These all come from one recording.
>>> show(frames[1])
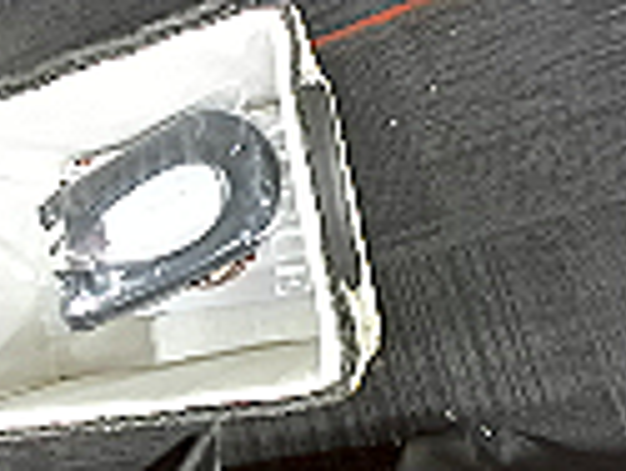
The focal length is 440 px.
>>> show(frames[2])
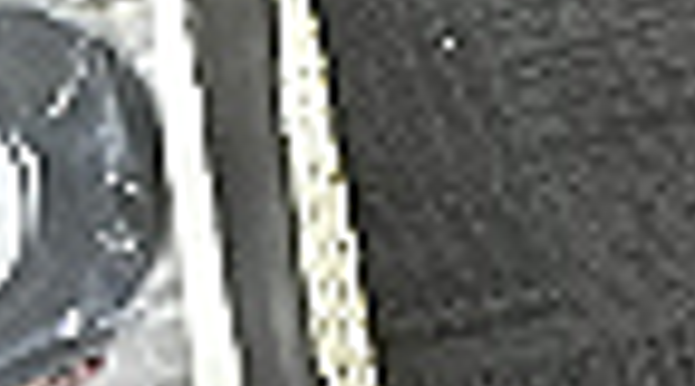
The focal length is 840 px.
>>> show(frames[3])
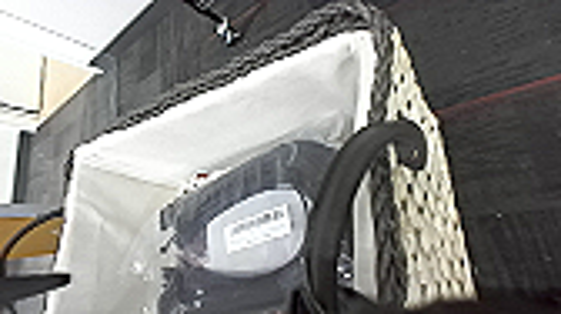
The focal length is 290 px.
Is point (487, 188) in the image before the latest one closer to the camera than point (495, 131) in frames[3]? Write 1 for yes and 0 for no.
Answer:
1
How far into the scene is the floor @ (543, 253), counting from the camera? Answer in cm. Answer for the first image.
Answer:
Approx. 40.8 cm
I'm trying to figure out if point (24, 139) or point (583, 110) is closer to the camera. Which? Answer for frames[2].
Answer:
Point (24, 139)
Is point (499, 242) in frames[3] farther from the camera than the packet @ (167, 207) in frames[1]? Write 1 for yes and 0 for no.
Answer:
1
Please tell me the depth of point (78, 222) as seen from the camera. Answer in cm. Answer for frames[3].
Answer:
Approx. 30.7 cm
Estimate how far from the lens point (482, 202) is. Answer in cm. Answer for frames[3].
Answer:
Approx. 57.1 cm
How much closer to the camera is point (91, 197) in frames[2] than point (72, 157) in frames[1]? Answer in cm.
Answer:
17.6 cm
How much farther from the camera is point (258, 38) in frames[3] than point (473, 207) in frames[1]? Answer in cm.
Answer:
61.7 cm
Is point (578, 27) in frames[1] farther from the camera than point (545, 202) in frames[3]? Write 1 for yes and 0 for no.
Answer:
0
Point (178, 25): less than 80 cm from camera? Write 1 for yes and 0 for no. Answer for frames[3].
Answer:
0
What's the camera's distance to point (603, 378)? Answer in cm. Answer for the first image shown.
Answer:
Approx. 38.8 cm
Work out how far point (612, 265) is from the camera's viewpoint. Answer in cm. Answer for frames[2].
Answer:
Approx. 35.0 cm
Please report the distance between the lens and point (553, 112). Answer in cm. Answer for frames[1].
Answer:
Approx. 41.6 cm
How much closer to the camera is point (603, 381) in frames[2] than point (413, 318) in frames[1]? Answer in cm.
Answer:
8.3 cm
